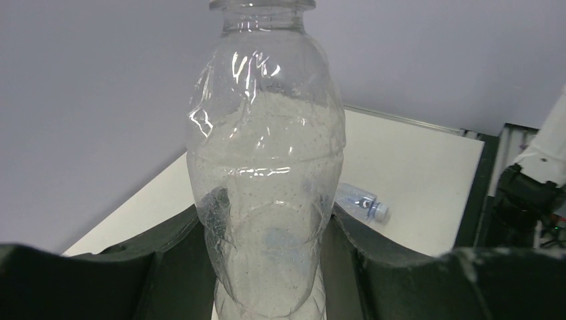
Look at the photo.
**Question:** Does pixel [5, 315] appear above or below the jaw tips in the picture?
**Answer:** below

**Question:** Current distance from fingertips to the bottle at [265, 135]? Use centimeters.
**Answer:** 7.5 cm

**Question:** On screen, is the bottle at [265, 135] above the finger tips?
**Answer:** yes

